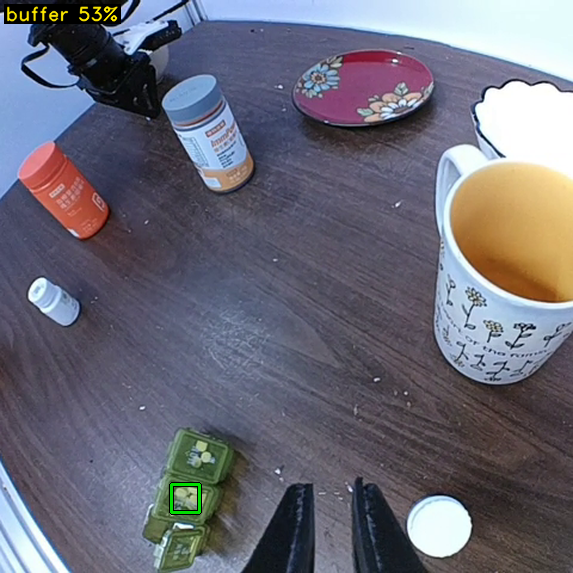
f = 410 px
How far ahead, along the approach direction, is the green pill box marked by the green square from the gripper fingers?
3.0 inches.

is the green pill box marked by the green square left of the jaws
Yes.

